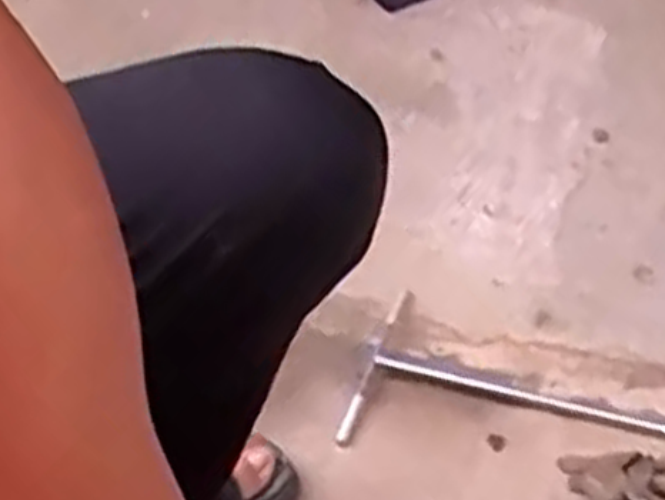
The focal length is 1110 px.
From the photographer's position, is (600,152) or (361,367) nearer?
(361,367)

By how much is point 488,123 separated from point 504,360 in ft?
0.979

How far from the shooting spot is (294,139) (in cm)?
51.8

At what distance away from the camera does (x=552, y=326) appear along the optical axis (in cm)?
99.7

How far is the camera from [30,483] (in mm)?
274

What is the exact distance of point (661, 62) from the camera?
1207mm

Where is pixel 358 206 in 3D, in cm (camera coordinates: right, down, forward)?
(1.2, -2.0, 51.7)

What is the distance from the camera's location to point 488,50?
3.972 ft

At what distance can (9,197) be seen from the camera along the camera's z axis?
252 mm

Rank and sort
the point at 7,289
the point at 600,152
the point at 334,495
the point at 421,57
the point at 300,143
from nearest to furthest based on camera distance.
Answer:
the point at 7,289 < the point at 300,143 < the point at 334,495 < the point at 600,152 < the point at 421,57

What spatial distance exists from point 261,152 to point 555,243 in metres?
0.586

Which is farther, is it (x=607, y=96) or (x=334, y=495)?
(x=607, y=96)

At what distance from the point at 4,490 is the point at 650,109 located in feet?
3.202

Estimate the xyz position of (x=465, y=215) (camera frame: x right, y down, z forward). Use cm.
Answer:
(12.9, -3.4, 107.9)

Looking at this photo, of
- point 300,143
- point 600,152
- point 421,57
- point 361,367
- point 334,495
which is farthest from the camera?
point 421,57

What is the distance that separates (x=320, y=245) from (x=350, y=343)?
48.2 centimetres

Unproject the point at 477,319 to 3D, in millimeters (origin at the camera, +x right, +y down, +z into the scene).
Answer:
(132, 63, 1013)

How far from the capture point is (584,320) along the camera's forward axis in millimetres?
1006

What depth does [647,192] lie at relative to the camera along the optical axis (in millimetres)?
1056

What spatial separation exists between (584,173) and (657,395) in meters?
0.257

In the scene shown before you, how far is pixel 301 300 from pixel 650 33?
802 mm

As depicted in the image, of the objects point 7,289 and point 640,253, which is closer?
point 7,289

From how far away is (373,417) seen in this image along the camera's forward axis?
0.919 m
